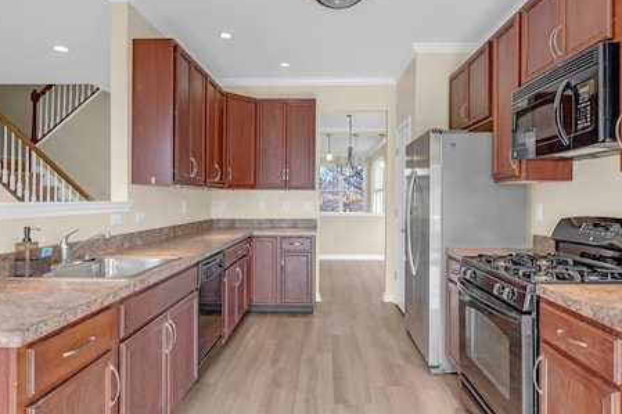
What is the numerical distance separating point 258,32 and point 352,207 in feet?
19.1

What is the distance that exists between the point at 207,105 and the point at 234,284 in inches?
62.7

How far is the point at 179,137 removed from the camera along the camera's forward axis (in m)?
2.91

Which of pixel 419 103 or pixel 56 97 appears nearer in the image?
pixel 419 103

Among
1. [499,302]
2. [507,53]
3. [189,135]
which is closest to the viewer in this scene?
[499,302]

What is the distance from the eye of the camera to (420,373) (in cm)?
285

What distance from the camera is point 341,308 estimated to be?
4454 mm

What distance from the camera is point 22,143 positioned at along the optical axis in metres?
5.28

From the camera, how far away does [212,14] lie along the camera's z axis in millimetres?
3050

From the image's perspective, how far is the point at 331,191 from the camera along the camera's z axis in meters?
8.82

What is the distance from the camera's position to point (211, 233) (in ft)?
13.4

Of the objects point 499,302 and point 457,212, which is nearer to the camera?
point 499,302

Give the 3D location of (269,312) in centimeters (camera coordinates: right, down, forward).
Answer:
(-43, 109, 423)

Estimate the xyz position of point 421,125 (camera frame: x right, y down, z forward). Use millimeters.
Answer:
(1045, -772, 3678)

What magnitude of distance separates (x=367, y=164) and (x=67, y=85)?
6.13 meters

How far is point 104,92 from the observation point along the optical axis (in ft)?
20.1

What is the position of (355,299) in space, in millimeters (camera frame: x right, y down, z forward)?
(534, 1097, 4780)

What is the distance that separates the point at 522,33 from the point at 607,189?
99cm

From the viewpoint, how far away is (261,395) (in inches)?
101

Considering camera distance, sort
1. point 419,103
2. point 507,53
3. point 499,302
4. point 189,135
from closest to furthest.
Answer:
1. point 499,302
2. point 507,53
3. point 189,135
4. point 419,103

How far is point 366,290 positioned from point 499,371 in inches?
131

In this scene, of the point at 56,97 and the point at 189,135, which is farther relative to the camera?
the point at 56,97

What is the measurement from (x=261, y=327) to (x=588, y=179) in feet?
9.49
